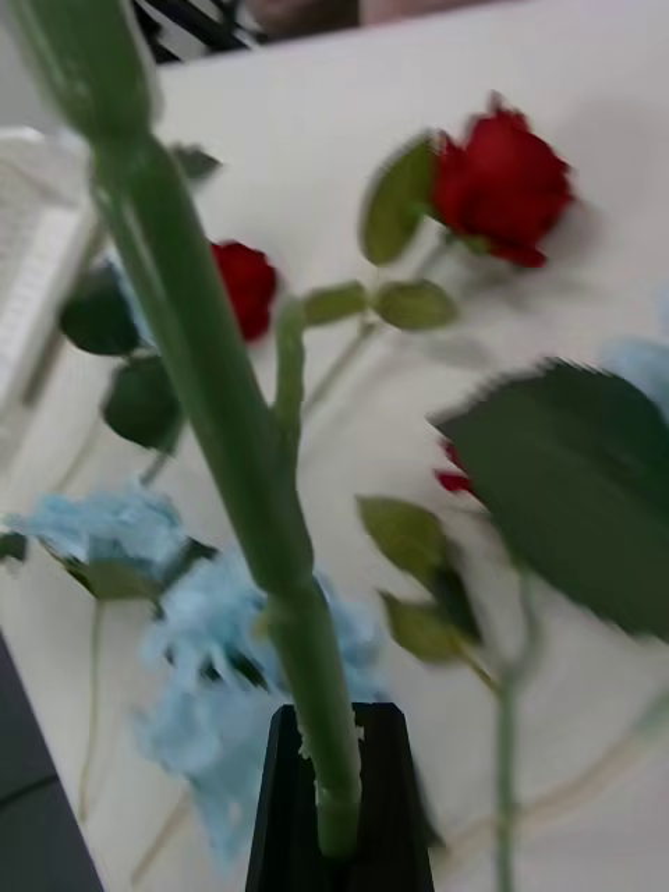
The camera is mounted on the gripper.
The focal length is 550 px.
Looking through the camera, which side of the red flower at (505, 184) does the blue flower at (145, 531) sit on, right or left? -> left
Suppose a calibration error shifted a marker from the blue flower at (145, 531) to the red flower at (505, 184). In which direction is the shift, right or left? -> right
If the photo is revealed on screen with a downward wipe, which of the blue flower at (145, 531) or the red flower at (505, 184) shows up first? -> the red flower
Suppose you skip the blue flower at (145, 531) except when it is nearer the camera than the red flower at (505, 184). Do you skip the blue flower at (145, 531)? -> yes
